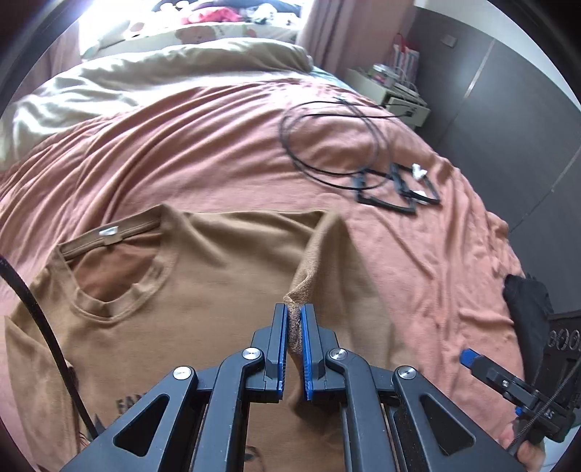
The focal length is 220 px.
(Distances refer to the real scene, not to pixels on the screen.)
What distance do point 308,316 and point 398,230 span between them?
0.773ft

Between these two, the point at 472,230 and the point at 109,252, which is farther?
the point at 472,230

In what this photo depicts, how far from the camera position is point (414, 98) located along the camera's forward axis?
0.912m

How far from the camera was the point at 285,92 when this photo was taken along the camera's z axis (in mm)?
419

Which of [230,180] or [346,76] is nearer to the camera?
[230,180]

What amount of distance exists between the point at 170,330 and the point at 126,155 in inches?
10.45

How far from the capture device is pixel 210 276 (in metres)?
0.212

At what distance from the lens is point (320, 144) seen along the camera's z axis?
0.335m

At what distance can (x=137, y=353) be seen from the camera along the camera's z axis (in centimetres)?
15.5

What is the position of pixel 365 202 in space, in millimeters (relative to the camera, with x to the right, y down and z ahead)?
(107, -70, 306)

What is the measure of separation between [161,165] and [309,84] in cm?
46.7

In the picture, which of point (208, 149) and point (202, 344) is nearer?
point (202, 344)

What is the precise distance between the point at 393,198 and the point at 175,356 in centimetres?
36.0

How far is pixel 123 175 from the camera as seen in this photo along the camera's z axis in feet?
0.753

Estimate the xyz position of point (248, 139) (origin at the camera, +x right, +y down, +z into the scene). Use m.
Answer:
(-0.066, -0.170, 0.307)

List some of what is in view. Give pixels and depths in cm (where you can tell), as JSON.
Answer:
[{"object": "beige duvet", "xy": [156, 73]}, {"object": "looped thin black cable", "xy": [326, 142]}, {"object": "crumpled black garment", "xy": [526, 309]}, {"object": "light brown short-sleeved cotton T-shirt", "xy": [203, 290], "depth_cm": 20.3}]

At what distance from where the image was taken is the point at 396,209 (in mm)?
310

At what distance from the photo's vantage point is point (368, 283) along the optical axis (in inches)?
8.32
